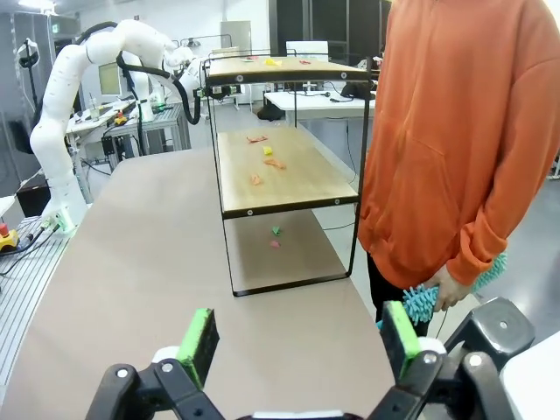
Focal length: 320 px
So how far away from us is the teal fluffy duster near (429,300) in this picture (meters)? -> roughly 0.641 m
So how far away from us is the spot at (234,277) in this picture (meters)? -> roughly 0.550 m
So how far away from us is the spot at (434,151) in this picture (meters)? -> roughly 0.544 m
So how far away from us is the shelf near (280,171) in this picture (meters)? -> roughly 0.542 m
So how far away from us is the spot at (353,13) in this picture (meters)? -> roughly 4.055 m
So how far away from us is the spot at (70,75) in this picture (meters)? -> roughly 0.726 m
